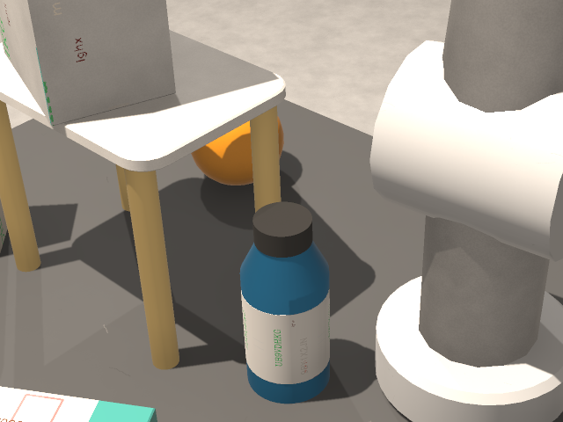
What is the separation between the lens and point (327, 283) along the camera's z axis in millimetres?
519

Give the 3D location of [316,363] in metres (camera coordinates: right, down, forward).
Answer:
(0.019, 0.082, 0.537)

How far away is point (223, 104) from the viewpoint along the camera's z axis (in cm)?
52.5

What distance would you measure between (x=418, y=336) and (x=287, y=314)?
0.077 meters

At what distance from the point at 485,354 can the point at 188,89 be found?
209mm

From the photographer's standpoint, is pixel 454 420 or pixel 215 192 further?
pixel 215 192

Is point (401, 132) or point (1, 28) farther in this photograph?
point (1, 28)

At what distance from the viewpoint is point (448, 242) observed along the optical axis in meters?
0.482

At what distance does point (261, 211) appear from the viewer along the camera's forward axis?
509 millimetres

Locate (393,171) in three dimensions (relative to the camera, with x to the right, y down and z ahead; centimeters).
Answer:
(5.2, -1.8, 46.6)

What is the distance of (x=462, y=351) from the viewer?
513mm

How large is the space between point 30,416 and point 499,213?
24.6cm

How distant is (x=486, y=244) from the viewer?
18.54 inches

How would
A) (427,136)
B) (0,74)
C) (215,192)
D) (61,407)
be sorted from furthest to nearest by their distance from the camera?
(215,192)
(0,74)
(61,407)
(427,136)

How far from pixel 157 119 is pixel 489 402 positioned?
220mm

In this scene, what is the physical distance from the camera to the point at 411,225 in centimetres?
67.6

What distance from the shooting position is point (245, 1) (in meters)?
2.862
